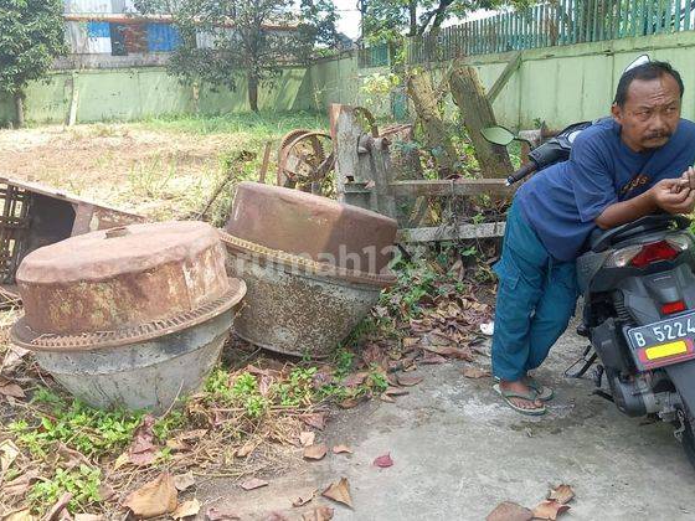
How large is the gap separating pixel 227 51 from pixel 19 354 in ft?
67.3

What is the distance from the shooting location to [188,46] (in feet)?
73.9

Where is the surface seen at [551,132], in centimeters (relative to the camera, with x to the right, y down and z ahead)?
(141, -89, 473)

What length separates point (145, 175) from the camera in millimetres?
8461

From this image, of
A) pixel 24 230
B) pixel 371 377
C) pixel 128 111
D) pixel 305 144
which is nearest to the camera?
pixel 371 377

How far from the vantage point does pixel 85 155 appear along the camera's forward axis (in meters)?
12.0

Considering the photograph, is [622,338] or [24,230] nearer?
[622,338]

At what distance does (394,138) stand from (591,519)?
371 cm

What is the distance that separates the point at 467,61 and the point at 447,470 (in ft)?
40.1

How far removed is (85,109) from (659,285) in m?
23.8

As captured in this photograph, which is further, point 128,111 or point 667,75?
point 128,111

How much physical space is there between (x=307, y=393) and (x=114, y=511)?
44.2 inches

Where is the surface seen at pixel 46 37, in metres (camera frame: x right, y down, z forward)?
(-9.00, -6.66, 19.48)

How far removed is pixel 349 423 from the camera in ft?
10.4

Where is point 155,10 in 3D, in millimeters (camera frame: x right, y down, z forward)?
(-6879, -8972, 23600)

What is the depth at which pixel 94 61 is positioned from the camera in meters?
23.5

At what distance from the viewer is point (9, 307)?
461cm

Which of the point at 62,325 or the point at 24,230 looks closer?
the point at 62,325

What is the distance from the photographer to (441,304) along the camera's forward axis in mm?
4518

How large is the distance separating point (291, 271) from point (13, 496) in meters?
1.62

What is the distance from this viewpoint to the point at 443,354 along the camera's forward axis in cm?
386

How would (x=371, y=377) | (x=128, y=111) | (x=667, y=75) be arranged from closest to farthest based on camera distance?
(x=667, y=75)
(x=371, y=377)
(x=128, y=111)

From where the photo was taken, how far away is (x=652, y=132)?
2506 millimetres
